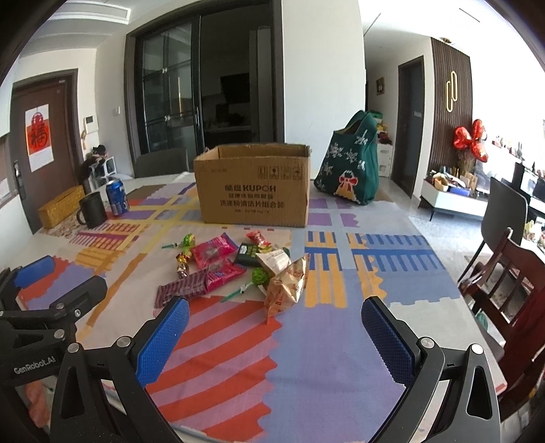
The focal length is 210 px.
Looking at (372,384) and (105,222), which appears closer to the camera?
(372,384)

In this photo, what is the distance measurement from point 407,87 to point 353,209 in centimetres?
353.1

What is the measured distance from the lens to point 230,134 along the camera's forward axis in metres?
3.326

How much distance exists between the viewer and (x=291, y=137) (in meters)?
1.445

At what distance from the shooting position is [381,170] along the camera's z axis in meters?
3.255

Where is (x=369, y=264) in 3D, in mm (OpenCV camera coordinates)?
(159, 51, 331)

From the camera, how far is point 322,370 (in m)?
0.187

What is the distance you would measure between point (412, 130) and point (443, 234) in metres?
1.888

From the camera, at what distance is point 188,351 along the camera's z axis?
0.203 meters

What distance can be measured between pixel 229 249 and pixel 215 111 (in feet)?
12.553

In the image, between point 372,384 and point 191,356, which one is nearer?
point 372,384

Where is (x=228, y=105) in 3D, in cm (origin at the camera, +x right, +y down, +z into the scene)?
(-83.8, -230.6, 318.5)

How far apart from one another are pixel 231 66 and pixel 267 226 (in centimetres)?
359.5

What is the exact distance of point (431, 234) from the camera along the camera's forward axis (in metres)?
1.730

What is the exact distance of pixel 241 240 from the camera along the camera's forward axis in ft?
1.319

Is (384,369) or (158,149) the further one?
(158,149)

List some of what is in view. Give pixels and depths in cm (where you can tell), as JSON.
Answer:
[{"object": "green gift bag", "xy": [351, 163], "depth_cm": 49.0}, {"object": "tan crinkled bag", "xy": [286, 286], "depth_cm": 23.0}, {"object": "open cardboard box", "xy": [253, 185], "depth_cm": 39.4}, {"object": "black mug", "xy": [91, 209]}, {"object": "dark green packet", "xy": [250, 254]}, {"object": "woven yellow box", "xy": [61, 206]}]

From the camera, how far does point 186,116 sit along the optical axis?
154.6 centimetres
